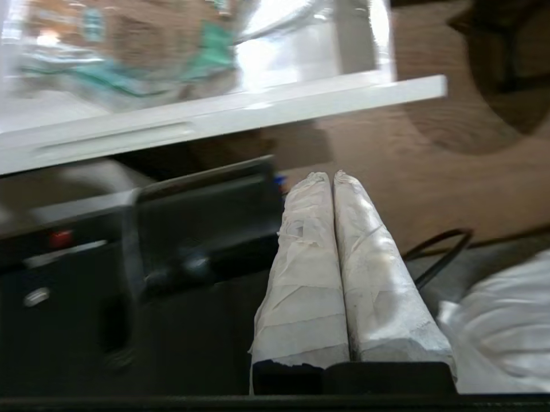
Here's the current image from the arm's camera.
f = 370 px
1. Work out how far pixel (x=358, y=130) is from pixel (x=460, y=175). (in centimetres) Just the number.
31.5
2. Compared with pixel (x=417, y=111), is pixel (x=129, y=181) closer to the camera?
Yes
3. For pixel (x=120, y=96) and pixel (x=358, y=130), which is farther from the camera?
pixel (x=358, y=130)
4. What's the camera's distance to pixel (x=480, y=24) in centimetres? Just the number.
85.2
